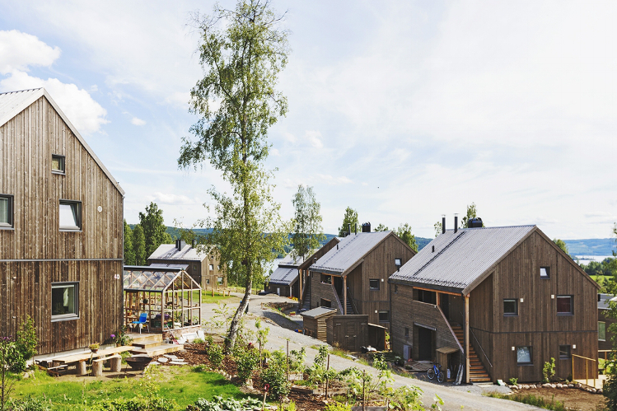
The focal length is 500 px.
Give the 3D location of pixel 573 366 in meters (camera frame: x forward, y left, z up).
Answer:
(26.30, -14.20, -8.60)

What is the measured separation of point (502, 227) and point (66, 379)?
2366 centimetres

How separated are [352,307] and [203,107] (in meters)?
23.7

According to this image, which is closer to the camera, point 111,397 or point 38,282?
point 111,397

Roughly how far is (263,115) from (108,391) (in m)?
12.8

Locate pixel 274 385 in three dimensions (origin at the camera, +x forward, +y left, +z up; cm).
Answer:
(1528, 104, -552)

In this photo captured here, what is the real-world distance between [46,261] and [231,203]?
24.8ft

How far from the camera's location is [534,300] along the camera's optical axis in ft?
85.7

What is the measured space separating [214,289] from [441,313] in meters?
47.3

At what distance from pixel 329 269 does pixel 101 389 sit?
29437mm

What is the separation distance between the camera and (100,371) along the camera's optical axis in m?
17.5

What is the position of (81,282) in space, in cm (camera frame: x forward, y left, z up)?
(2039, 925, -315)

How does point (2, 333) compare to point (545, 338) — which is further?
point (545, 338)

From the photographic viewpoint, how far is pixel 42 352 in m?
18.9

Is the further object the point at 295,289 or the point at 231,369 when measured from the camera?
the point at 295,289

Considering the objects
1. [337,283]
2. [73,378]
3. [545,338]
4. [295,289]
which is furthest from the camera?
[295,289]

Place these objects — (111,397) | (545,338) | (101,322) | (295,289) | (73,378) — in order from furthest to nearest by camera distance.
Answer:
(295,289), (545,338), (101,322), (73,378), (111,397)

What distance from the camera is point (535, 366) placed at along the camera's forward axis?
1015 inches

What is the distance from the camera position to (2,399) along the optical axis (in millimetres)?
9806

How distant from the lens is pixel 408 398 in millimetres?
13434

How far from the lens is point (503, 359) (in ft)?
83.3

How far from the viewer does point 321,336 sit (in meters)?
37.1

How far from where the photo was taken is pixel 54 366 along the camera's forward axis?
58.4ft
